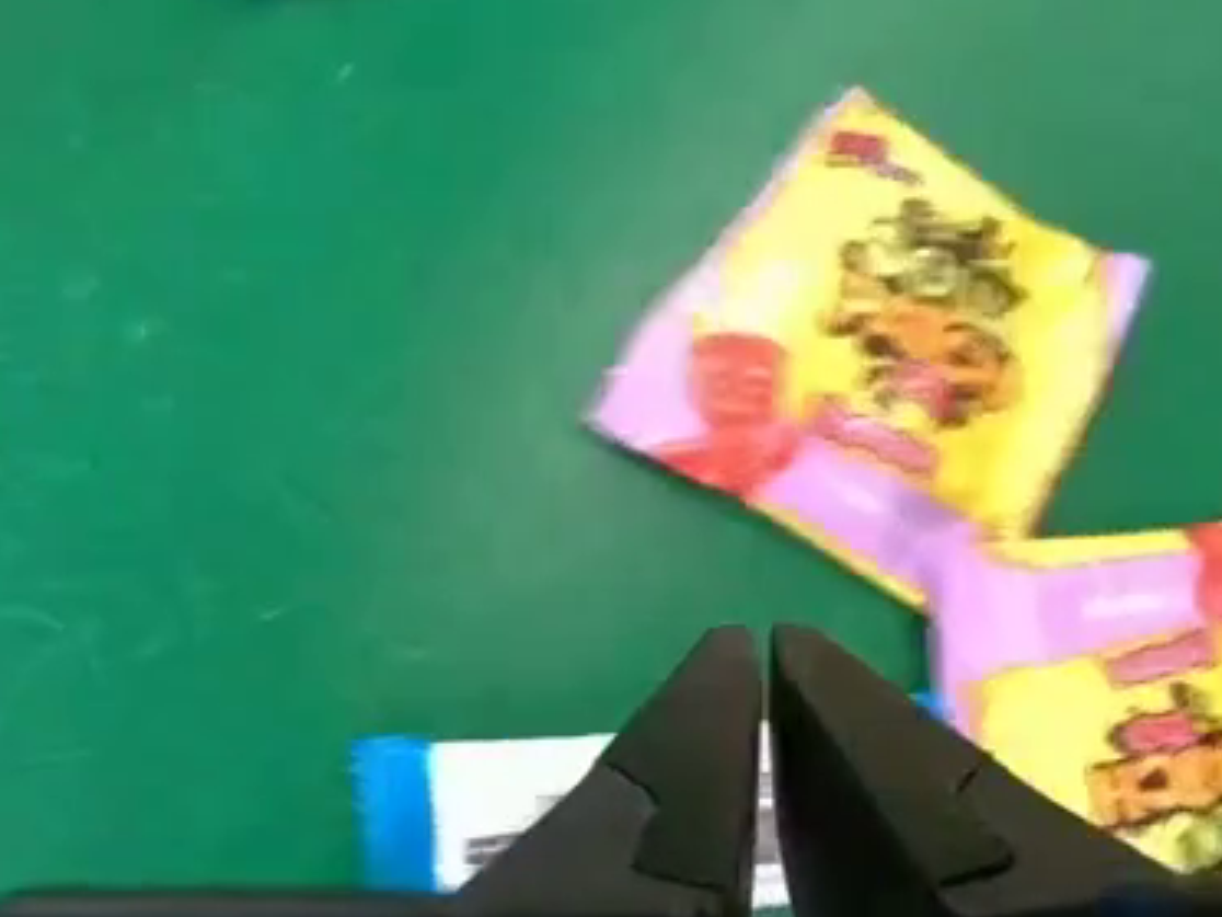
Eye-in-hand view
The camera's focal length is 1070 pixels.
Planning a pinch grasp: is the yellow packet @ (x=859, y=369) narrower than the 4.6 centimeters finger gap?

No

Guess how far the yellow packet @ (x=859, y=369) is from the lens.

18.2 centimeters.

